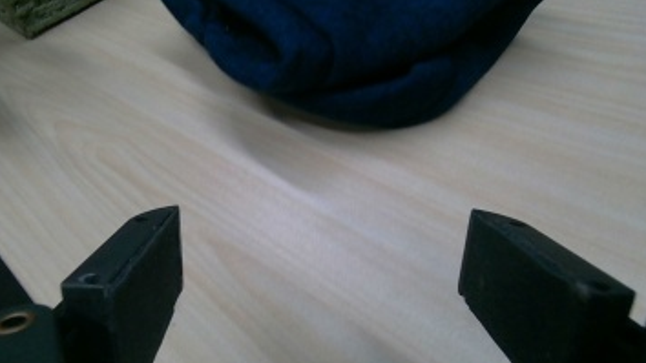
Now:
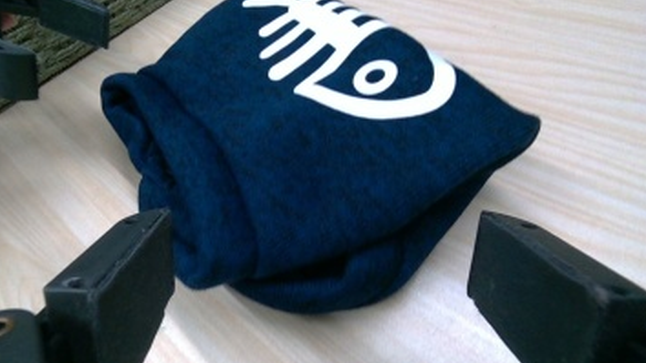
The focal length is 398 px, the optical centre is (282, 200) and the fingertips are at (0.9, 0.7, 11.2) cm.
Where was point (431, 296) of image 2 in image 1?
[483, 112]
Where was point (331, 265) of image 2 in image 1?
[397, 69]
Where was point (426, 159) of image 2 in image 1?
out of view
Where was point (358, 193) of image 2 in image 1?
[419, 8]
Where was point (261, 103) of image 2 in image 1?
out of view
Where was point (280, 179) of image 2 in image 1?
[346, 2]
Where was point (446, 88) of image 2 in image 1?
out of view
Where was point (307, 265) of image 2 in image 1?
[376, 67]
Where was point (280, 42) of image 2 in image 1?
out of view
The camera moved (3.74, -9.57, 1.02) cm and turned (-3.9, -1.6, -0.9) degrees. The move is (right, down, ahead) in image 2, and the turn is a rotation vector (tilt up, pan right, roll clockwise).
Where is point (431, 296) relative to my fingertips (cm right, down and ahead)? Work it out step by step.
In image 1: (483, 112)
Lens distortion: small
Corrected for the turn = (483, 112) rotated by (3.9, 1.6, 0.9) degrees = (502, 85)
Parallax in y = 85 - 296 = -211 px
Pixels from centre = 85 - 200 = -115 px
Depth = (focal length * move down - pixels from centre * move ahead) / parallax = (398 * (-9.57) - (-115) * 1.02) / (-211) = (-3808.86 - (-117.3)) / (-211) = -3691.56 / (-211) = 17.5 cm
Right of the camera = (x - centre x) * depth / focal length = (431 - 282) * 17.5 / 398 = 6.6 cm
Down from the camera = (y - centre y) * depth / focal length = (296 - 200) * 17.5 / 398 = 4.2 cm
From the fingertips = (right, down, depth) - fingertips = (6.6, 4.2, 17.5) - (0.9, 0.7, 11.2) = (5.7, 3.5, 6.3) cm
Would the fingertips close on that exact spot? no
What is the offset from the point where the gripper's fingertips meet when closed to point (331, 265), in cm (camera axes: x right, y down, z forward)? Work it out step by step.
In image 1: (397, 69)
Lens distortion: small
Corrected for the turn = (397, 69) rotated by (3.9, 1.6, 0.9) degrees = (415, 39)
Parallax in y = 39 - 265 = -226 px
Pixels from centre = 39 - 200 = -161 px
Depth = (focal length * move down - pixels from centre * move ahead) / parallax = (398 * (-9.57) - (-161) * 1.02) / (-226) = (-3808.86 - (-164.22)) / (-226) = -3644.64 / (-226) = 16.1 cm
Right of the camera = (x - centre x) * depth / focal length = (331 - 282) * 16.1 / 398 = 2.0 cm
Down from the camera = (y - centre y) * depth / focal length = (265 - 200) * 16.1 / 398 = 2.6 cm
From the fingertips = (right, down, depth) - fingertips = (2.0, 2.6, 16.1) - (0.9, 0.7, 11.2) = (1.1, 1.9, 4.9) cm
Would the fingertips close on that exact spot? no
